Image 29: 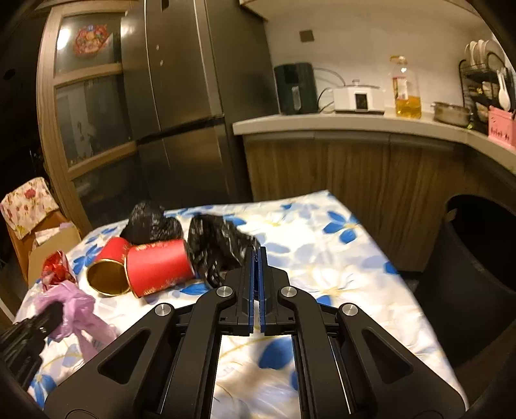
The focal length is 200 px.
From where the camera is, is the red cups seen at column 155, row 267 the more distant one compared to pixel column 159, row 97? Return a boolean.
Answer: false
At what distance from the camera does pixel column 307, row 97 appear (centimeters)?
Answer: ~89.8 centimetres
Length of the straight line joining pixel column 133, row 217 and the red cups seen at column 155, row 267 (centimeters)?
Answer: ~13.2 centimetres
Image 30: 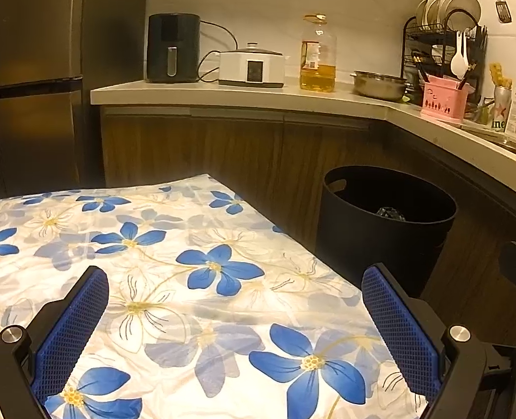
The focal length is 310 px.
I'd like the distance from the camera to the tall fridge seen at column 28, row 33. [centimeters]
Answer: ~63.4 centimetres
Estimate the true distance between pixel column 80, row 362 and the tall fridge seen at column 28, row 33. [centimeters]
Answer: ~96.9 centimetres
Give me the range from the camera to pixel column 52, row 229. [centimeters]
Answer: ~38.6 centimetres
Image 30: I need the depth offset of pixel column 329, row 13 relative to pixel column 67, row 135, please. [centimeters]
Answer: ~46.2 centimetres
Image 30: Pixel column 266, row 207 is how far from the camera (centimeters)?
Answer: ~108.0 centimetres
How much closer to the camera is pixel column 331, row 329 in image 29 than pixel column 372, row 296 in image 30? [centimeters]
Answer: 4.3 centimetres
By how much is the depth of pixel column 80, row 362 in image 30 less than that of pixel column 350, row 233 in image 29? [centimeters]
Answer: 9.5 centimetres
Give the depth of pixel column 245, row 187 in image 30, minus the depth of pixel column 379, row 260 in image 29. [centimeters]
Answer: 80.7 centimetres
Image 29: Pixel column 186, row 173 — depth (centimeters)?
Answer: ~91.7 centimetres
